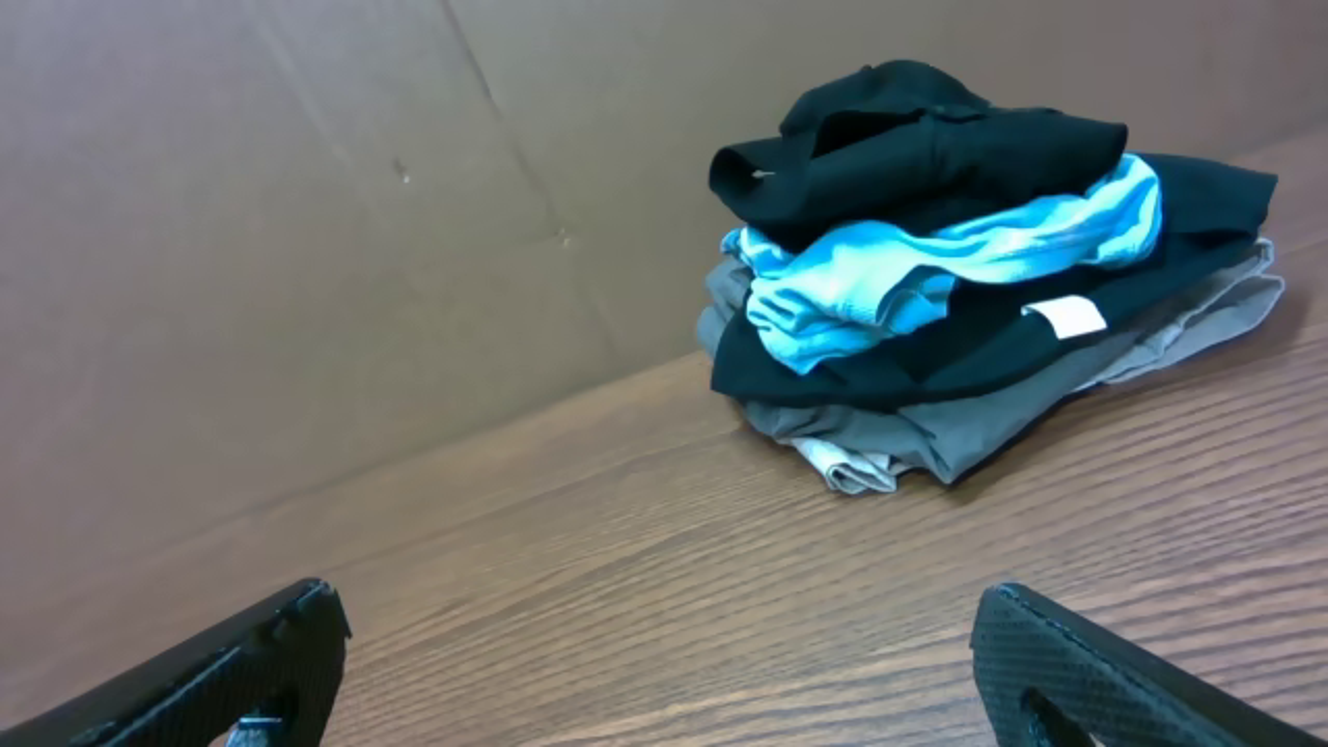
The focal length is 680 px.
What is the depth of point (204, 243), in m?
0.605
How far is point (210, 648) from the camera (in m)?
0.070
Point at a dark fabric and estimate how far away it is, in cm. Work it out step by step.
Pixel: (893, 142)
Edge pixels: (720, 199), (1048, 110)
Size in the image = √((1048 − 720)² + (199 − 110)²) = 340 px
Real size ≈ 19.8 cm
Distance from the camera = focal length × real size / size in the image = 680 × 19.8 / 340 = 39.6 cm
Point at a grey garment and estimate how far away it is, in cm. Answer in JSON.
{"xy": [860, 445], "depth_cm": 37.2}
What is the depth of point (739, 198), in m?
0.453
